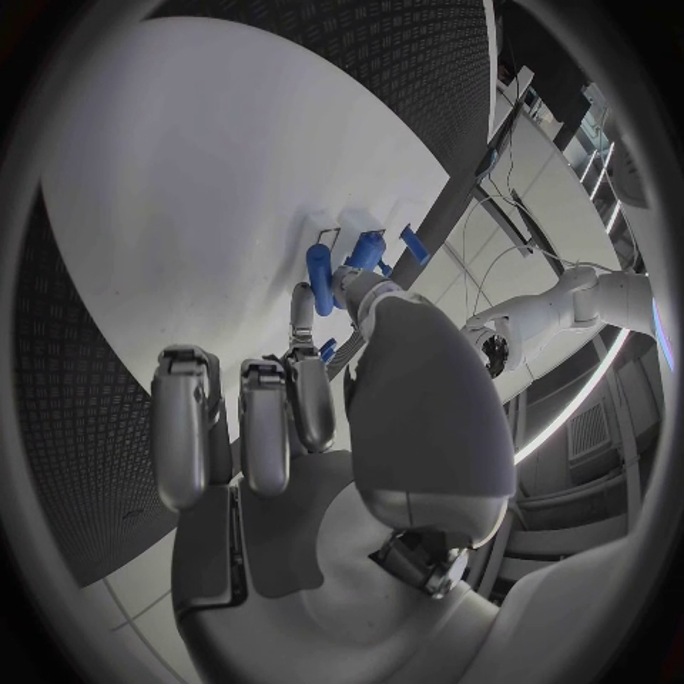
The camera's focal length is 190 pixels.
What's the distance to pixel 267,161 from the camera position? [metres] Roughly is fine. 0.06 m
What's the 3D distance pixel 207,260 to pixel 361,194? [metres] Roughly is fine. 0.11 m
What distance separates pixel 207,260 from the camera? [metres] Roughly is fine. 0.07 m
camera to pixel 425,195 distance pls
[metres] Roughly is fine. 0.22 m
